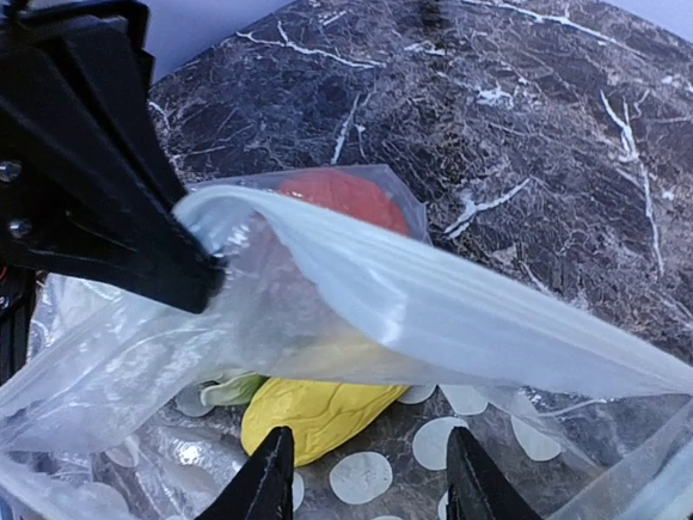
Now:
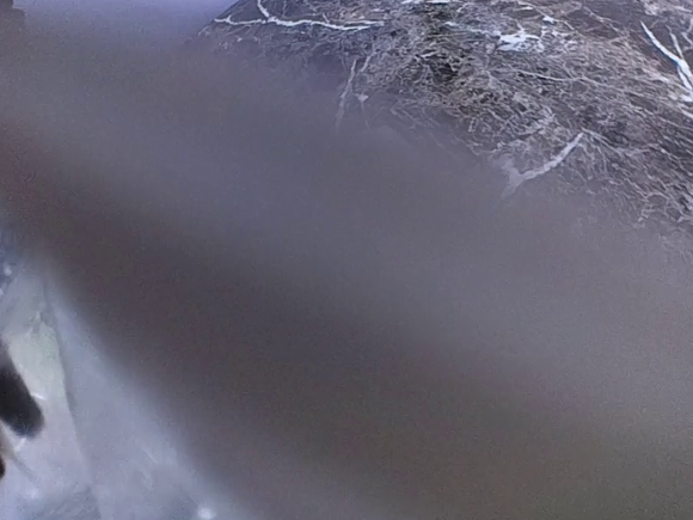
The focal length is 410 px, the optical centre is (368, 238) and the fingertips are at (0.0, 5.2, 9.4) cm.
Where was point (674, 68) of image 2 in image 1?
[618, 133]
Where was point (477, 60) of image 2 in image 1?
[457, 109]
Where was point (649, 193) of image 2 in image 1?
[573, 230]
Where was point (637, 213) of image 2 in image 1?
[561, 244]
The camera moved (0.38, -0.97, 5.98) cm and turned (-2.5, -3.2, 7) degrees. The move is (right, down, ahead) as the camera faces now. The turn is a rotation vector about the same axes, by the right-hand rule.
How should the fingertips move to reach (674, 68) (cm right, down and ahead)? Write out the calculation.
Same point in image 1: (618, 133)
Lens distortion: too large to triangulate
Depth by eye ≈ 18.5 cm
Right of the camera ≈ 18.5 cm
Down from the camera ≈ -10.3 cm
From the fingertips = (right, down, depth) − fingertips = (18.5, -10.3, 18.5) − (0.0, 5.2, 9.4) = (18.5, -15.5, 9.1) cm
Between the fingers? no
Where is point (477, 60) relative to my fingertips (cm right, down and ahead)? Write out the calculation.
Same point in image 1: (457, 109)
Lens distortion: too large to triangulate
Depth by eye ≈ 24.1 cm
Right of the camera ≈ 7.0 cm
Down from the camera ≈ -11.5 cm
From the fingertips = (right, down, depth) − fingertips = (7.0, -11.5, 24.1) − (0.0, 5.2, 9.4) = (7.0, -16.7, 14.7) cm
Between the fingers? no
